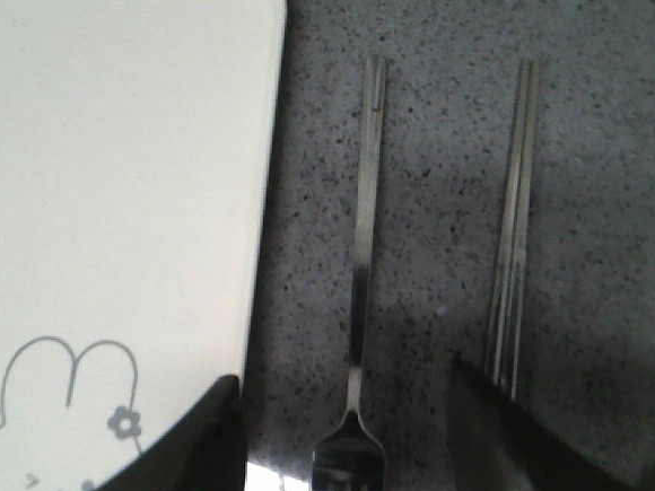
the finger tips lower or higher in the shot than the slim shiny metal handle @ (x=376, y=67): lower
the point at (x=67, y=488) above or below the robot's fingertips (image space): below
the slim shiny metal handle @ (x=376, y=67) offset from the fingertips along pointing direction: 0.135 m
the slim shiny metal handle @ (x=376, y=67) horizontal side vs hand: right
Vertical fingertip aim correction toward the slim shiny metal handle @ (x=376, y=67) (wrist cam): up
